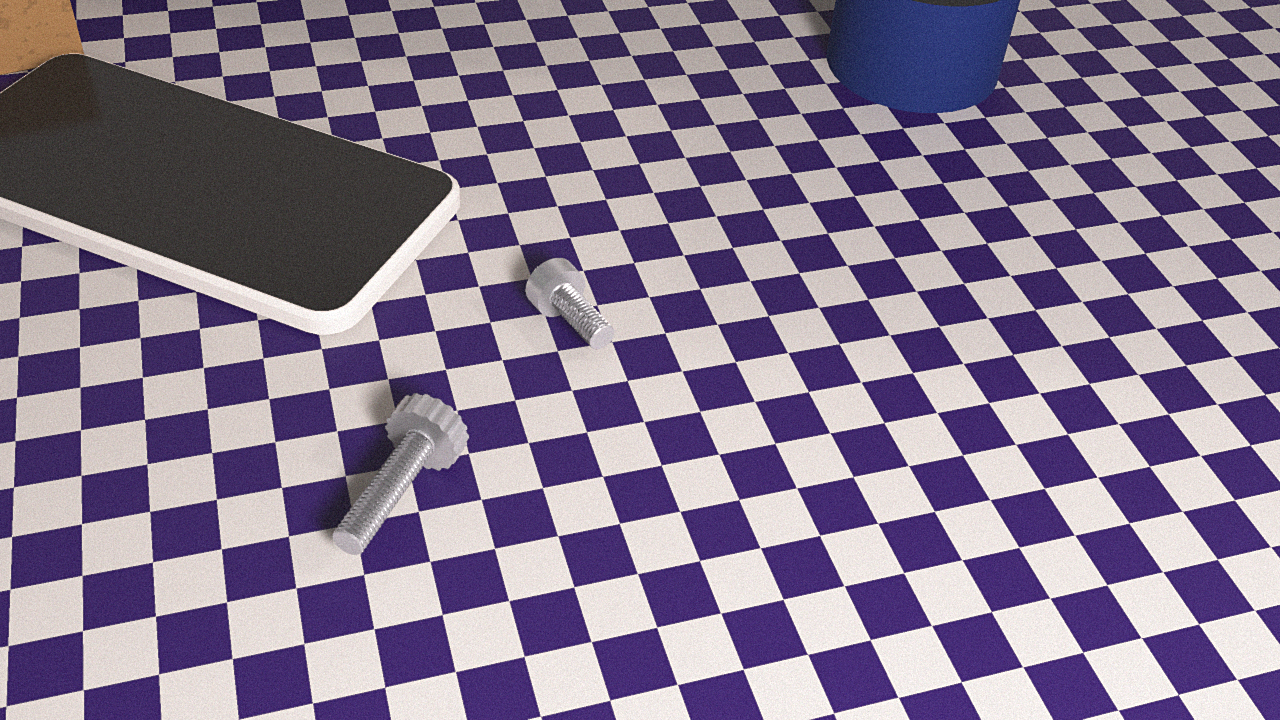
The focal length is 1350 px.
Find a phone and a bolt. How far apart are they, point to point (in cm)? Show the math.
Phone: at (213, 192), depth ~ 38.9 cm
Bolt: at (567, 300), depth ~ 36.1 cm
Offset across the image ~ 10.8 cm
Depth offset = 38.9 - 36.1 = 2.8 cm
Distance = sqrt(offset across the image**2 + depth offset**2) = sqrt(10.8**2 + 2.8**2) = 11.2 cm
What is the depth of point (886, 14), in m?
0.434
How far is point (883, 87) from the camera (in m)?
0.451
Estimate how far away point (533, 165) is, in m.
0.421
